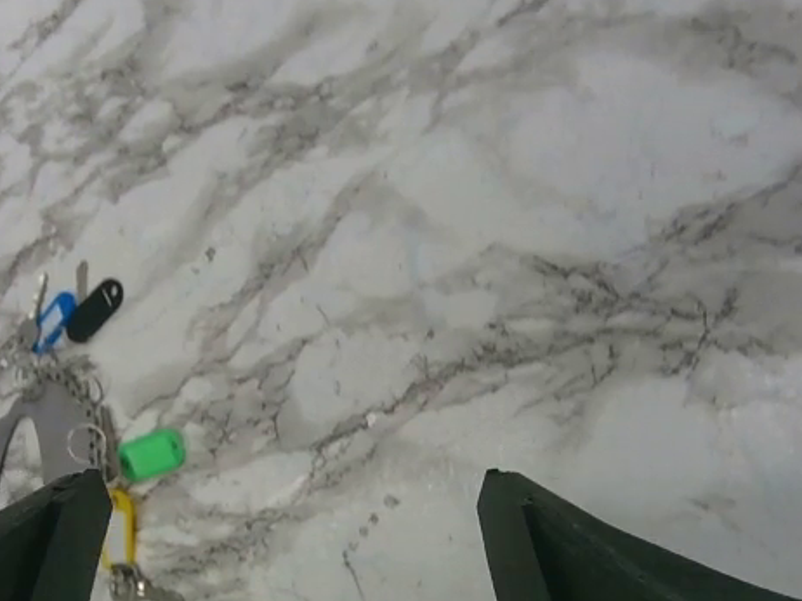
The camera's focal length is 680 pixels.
If the camera were rotated 180 degrees about its viewing axis, would the green tag located at column 150, row 455 appear to the left of the gripper?
Answer:
No
Swinging the camera right or left would put the green tag located at column 150, row 455 farther from the centre of view. Which is it?
Answer:
Right
